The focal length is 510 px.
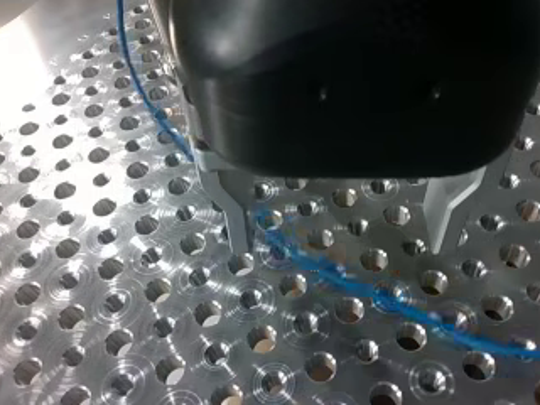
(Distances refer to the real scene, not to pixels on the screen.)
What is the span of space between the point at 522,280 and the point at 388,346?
0.048m

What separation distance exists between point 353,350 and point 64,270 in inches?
4.08

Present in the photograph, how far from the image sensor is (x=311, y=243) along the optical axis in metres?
0.176

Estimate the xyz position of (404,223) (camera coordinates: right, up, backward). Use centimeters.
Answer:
(4.6, -0.7, -17.4)

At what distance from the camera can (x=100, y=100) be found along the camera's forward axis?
0.238 meters

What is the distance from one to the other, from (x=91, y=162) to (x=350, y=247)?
0.113 meters

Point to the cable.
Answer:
(378, 296)

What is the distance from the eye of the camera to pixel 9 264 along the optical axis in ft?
0.620

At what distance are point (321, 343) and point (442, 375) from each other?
36 mm

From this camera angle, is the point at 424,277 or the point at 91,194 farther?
the point at 91,194

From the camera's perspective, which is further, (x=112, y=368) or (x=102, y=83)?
(x=102, y=83)

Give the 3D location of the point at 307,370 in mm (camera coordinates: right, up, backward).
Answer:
(11, -50, -150)

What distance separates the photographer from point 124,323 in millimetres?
168

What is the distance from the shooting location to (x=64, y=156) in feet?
0.719

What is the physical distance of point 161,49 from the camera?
0.834 feet

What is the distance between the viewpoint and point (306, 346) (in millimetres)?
153

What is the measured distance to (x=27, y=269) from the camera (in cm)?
18.7

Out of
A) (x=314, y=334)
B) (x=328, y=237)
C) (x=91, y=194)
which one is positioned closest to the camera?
(x=314, y=334)
